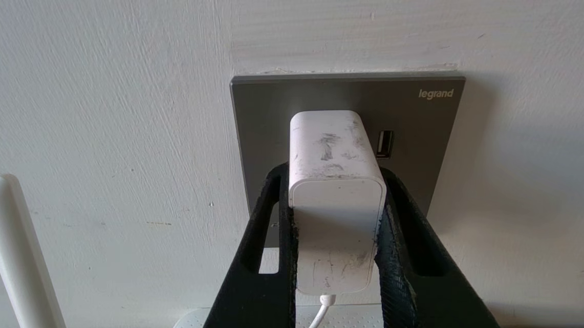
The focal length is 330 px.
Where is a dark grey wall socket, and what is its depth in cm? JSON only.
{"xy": [416, 117], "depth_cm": 13.7}
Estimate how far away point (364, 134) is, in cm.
12.3
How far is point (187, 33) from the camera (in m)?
0.130
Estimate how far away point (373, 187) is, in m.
0.100
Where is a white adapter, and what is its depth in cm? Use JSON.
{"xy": [334, 205], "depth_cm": 10.4}
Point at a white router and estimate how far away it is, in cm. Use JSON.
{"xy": [334, 322], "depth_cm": 21.0}
